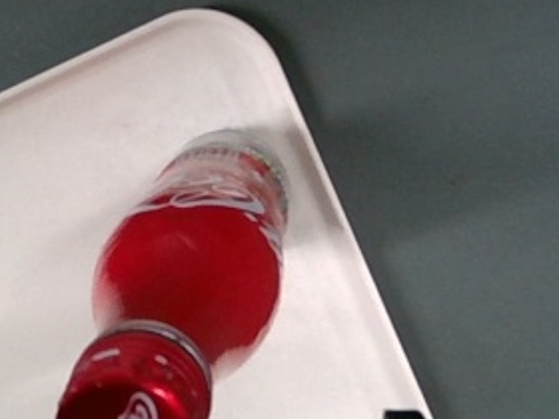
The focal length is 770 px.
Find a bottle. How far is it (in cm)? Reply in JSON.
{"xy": [192, 262], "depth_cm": 19.0}
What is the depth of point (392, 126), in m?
0.298
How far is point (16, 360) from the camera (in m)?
0.334
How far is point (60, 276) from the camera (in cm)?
32.4
